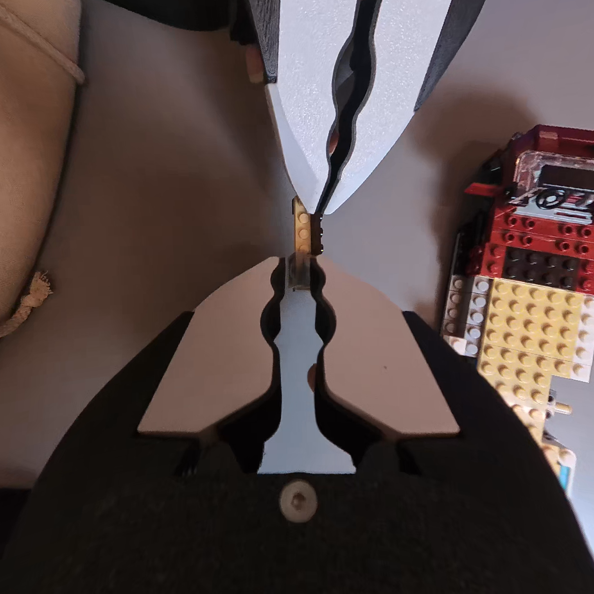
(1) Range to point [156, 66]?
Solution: 20.5 centimeters
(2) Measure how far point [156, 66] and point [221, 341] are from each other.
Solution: 21.8 centimeters
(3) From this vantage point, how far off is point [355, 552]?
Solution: 4.6 centimeters
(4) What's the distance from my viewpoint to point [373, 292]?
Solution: 10.4 centimeters
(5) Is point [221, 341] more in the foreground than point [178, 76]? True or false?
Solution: true
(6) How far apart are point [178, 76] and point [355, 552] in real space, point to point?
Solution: 25.6 centimeters
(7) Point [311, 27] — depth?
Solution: 10.2 centimeters
